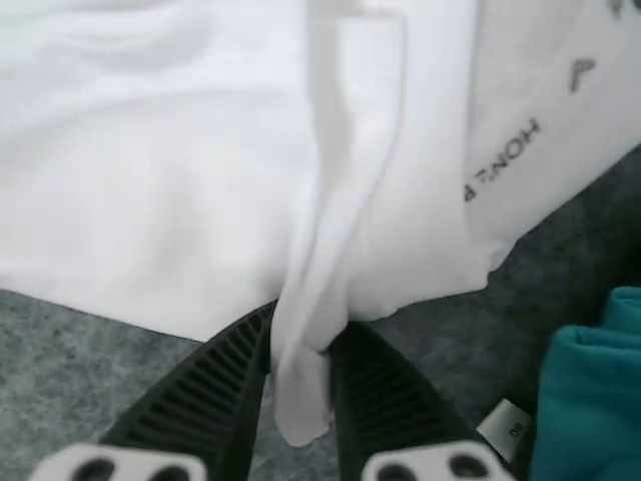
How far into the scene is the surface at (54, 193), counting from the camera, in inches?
~4.5 in
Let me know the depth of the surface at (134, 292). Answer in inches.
~4.7 in
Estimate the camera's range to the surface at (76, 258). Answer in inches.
~4.6 in
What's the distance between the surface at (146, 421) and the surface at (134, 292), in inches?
~1.8 in
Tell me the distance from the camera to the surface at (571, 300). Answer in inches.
~5.0 in
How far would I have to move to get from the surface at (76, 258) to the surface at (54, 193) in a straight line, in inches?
~0.7 in
